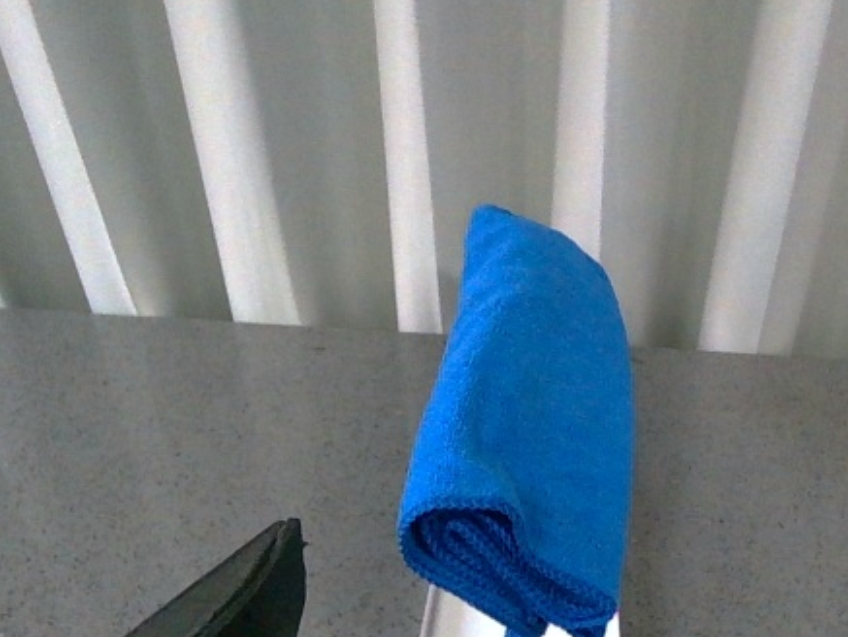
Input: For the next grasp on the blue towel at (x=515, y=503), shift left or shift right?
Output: Left
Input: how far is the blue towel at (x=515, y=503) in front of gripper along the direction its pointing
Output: 163 millimeters
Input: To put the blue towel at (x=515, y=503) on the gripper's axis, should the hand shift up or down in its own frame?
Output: Down
